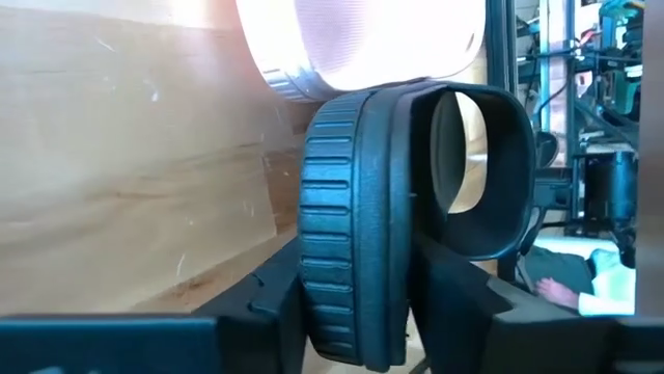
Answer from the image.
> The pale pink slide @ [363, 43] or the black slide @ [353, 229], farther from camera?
I think the pale pink slide.
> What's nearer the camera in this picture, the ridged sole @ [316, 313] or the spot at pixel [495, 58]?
The ridged sole @ [316, 313] is closest.
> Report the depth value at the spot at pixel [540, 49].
The depth is 49.1 inches.
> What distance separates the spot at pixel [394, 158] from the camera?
Its depth is about 3.1 inches.
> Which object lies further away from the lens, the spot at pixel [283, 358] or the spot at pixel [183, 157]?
It would be the spot at pixel [183, 157].
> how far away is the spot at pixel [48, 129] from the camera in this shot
The depth is 3.7 inches.
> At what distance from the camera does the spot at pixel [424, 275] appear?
Around 3.3 inches.
